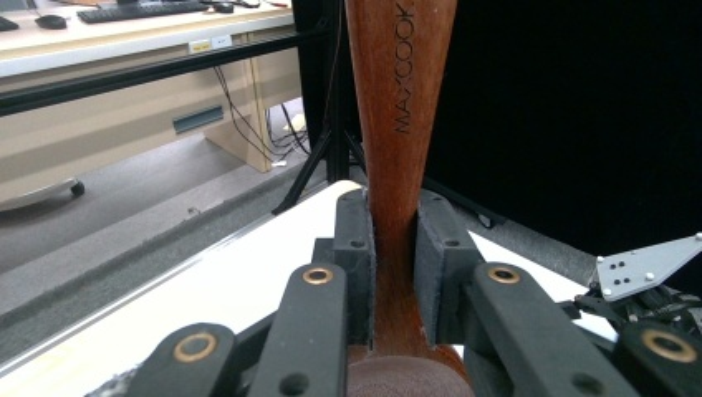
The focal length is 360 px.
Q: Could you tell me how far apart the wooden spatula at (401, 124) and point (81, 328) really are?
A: I get 1570 mm.
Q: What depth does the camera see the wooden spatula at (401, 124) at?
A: Estimated at 75 mm.
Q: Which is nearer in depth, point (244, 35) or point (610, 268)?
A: The nearer one is point (610, 268).
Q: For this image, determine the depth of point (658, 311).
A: Around 301 mm.
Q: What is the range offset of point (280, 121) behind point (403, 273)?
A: My estimate is 2243 mm.
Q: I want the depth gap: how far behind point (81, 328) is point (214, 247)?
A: Looks like 333 mm.
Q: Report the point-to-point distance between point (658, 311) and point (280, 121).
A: It's about 2244 mm.
